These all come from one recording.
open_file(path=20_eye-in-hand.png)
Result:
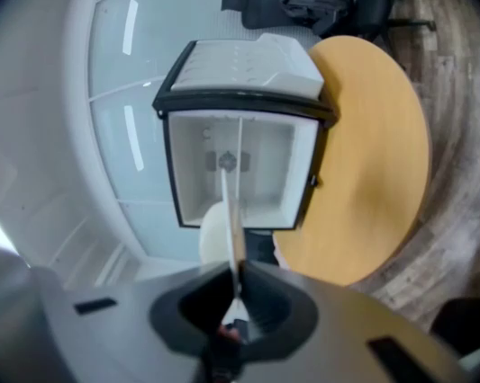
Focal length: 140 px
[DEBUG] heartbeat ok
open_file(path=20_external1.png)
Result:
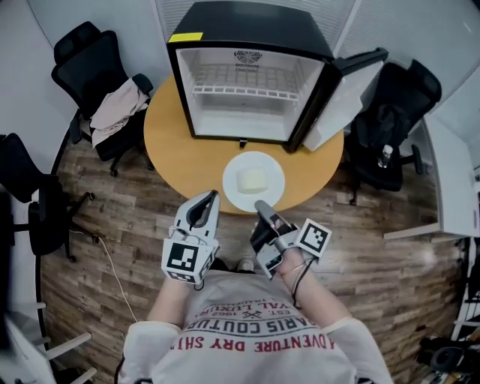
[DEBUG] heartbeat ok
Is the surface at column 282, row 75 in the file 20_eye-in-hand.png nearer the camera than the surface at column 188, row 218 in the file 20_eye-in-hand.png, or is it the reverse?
The surface at column 282, row 75 in the file 20_eye-in-hand.png
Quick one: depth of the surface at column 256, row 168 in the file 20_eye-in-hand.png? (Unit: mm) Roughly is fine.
Approx. 588 mm
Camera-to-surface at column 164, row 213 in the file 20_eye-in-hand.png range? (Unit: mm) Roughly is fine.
Approx. 1308 mm
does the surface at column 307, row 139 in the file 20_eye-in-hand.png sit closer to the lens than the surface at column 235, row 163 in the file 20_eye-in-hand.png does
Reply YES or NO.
YES
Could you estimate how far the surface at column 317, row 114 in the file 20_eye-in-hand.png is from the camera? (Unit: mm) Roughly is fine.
Approx. 290 mm
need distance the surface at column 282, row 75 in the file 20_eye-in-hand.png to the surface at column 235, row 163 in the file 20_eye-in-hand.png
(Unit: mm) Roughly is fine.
Approx. 372 mm
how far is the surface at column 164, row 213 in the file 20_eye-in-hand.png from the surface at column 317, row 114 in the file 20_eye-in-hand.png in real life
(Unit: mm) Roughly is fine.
Approx. 1484 mm
